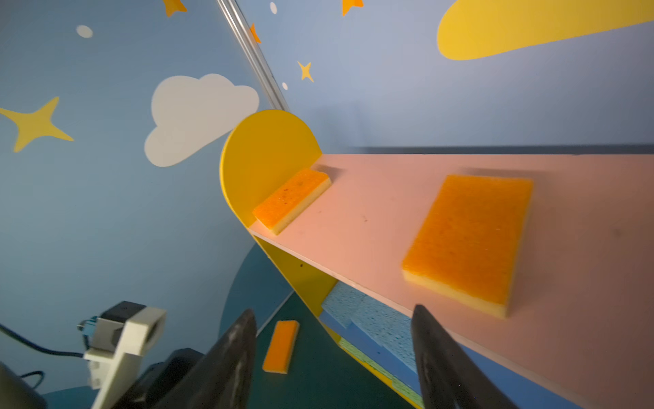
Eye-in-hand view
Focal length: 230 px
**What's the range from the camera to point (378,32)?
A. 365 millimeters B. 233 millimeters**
A. 365 millimeters

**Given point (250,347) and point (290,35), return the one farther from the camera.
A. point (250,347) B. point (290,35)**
B. point (290,35)

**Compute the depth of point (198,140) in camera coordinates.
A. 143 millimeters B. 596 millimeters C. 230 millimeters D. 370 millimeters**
B. 596 millimeters

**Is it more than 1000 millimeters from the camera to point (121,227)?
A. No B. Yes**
A. No

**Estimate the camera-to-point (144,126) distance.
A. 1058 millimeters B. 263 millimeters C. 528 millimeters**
C. 528 millimeters

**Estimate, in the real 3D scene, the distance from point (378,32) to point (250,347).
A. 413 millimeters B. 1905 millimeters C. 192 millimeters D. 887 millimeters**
A. 413 millimeters

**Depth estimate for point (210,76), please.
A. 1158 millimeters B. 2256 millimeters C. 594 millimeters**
C. 594 millimeters

